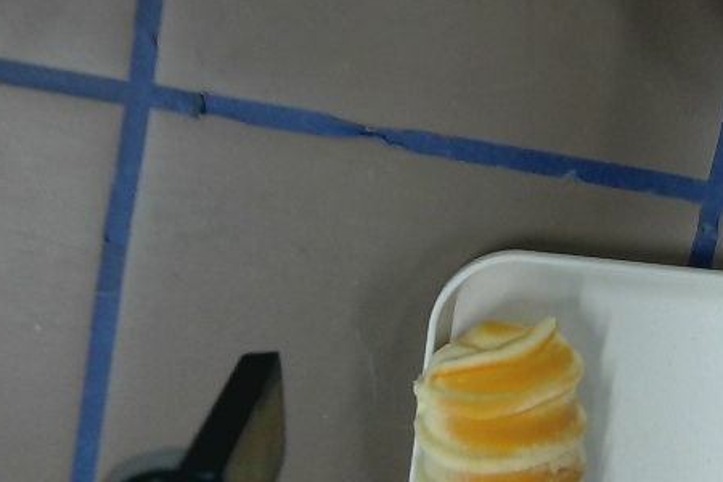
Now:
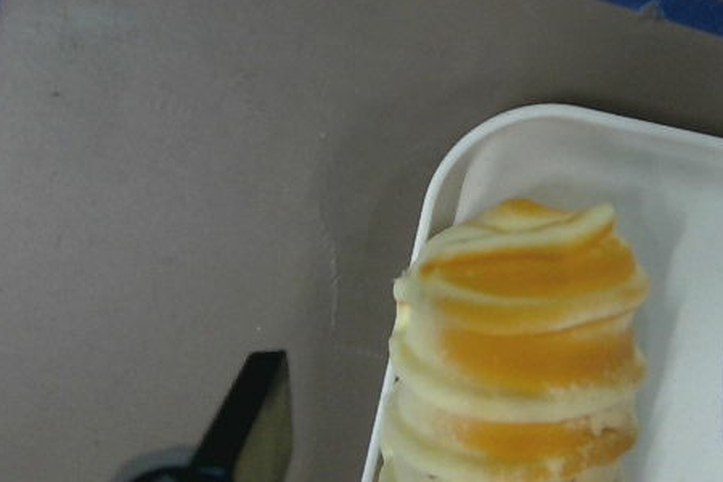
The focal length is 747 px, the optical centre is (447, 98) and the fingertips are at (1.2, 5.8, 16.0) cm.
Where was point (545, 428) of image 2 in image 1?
[518, 474]
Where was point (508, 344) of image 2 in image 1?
[489, 424]
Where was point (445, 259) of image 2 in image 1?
[444, 371]
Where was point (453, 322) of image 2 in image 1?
[453, 412]
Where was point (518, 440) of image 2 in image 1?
out of view
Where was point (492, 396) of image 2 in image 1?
[481, 458]
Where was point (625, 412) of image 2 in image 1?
[574, 455]
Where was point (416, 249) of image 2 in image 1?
[426, 358]
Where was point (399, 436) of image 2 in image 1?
out of view
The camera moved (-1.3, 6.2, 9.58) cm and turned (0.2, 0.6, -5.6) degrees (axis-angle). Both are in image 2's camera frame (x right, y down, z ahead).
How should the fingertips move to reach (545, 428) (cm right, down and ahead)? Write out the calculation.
Same point in image 1: (518, 474)
Lens distortion: small
With the camera's turn undone = (518, 474) rotated by (-0.2, -0.6, 5.6) degrees = (473, 482)
Shift in x = 473 − 545 = -72 px
Pixels from centre = 473 − 447 = 26 px
Depth = (focal length × move right − pixels from centre × move ahead) / shift = (747 × (-1.3) − 26 × 9.58) / (-72) = (-971.1 − 249.08) / (-72) = -1220.18 / (-72) = 16.9 cm
Right of the camera = (x − centre x) × depth / focal length = (545 − 447) × 16.9 / 747 = 2.2 cm
Down from the camera = (y − centre y) × depth / focal length = (428 − 98) × 16.9 / 747 = 7.5 cm
Offset = (right, down, depth) − fingertips = (2.2, 7.5, 16.9) − (1.2, 5.8, 16.0) = (1.0, 1.7, 0.9) cm
Is that point where the fingertips would close? maybe
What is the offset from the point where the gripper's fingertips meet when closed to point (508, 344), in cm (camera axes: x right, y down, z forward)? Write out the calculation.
Same point in image 1: (489, 424)
Lens distortion: small
With the camera's turn undone = (489, 424) rotated by (-0.2, -0.6, 5.6) degrees = (449, 429)
Shift in y = 429 − 344 = 85 px
Pixels from centre = 429 − 98 = 331 px
Depth = (focal length × move down − pixels from centre × move ahead) / shift = (747 × 6.2 − 331 × 9.58) / 85 = (4631.4 − 3170.98) / 85 = 1460.42 / 85 = 17.2 cm
Right of the camera = (x − centre x) × depth / focal length = (508 − 447) × 17.2 / 747 = 1.4 cm
Down from the camera = (y − centre y) × depth / focal length = (344 − 98) × 17.2 / 747 = 5.7 cm
Offset = (right, down, depth) − fingertips = (1.4, 5.7, 17.2) − (1.2, 5.8, 16.0) = (0.2, -0.1, 1.2) cm
Is that point where the fingertips would close? maybe
